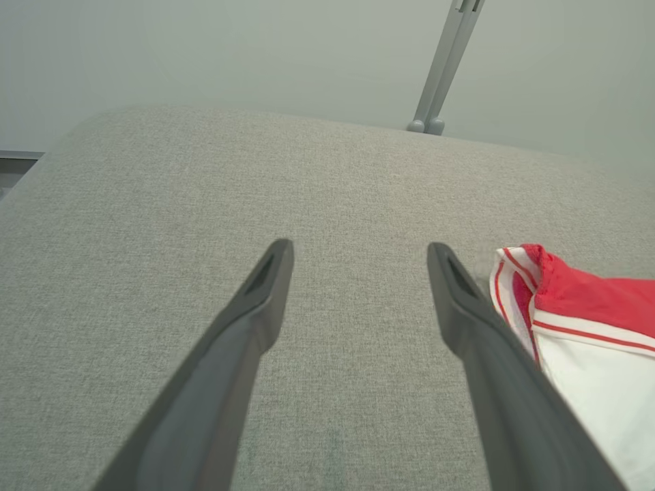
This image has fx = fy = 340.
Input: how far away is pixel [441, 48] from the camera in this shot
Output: 24 inches
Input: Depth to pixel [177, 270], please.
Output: 10 inches
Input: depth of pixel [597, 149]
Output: 33 inches
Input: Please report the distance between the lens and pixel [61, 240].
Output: 11 inches
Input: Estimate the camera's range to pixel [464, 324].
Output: 3 inches
